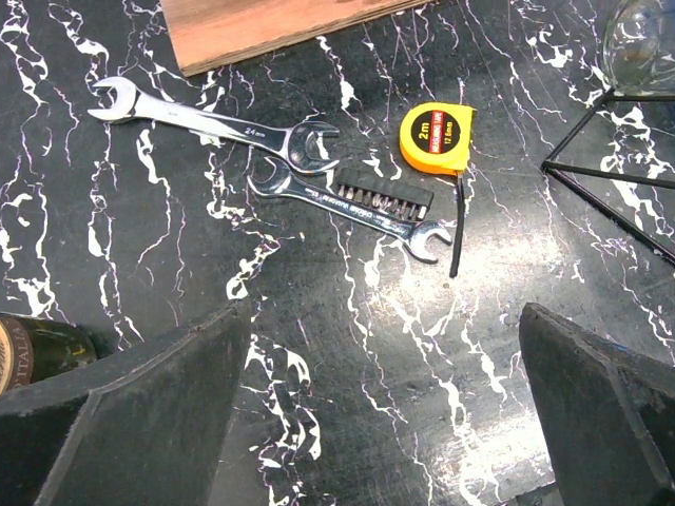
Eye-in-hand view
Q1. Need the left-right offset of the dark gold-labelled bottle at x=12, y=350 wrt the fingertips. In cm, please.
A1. left by 21.4

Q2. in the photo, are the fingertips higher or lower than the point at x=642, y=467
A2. Higher.

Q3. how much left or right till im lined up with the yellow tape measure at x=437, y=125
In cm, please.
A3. right by 4.0

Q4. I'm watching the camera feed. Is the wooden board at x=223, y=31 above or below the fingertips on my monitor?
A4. Above.

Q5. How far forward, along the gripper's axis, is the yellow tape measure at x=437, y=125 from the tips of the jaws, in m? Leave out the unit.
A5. 0.233

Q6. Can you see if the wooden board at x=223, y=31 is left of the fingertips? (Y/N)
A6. Y.

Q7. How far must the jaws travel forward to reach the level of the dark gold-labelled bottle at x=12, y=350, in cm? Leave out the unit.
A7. 4.2

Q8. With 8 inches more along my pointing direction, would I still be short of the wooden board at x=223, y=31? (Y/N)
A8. Y.

